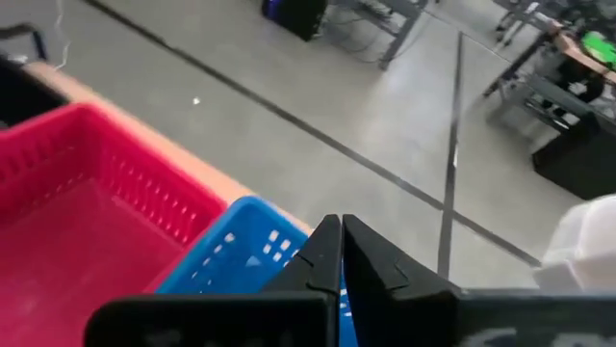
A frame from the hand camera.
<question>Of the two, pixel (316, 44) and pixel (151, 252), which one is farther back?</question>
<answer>Pixel (316, 44)</answer>
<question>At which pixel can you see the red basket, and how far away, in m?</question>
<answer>(87, 201), 0.2 metres</answer>
